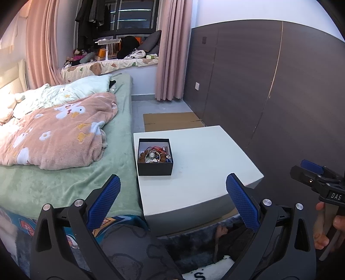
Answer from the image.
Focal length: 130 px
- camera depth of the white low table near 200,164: 47 cm.
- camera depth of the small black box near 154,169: 39 cm.
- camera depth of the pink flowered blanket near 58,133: 39 cm.
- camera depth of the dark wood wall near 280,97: 58 cm.
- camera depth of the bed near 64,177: 33 cm.
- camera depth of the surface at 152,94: 199 cm.
